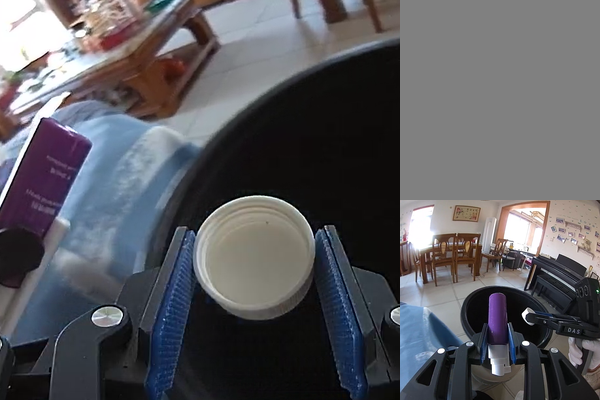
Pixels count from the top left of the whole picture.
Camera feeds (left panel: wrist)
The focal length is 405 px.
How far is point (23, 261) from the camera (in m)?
0.149
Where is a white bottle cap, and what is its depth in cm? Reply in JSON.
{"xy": [254, 257], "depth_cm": 11.2}
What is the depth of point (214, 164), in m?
0.292
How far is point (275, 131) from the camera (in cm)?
31.1
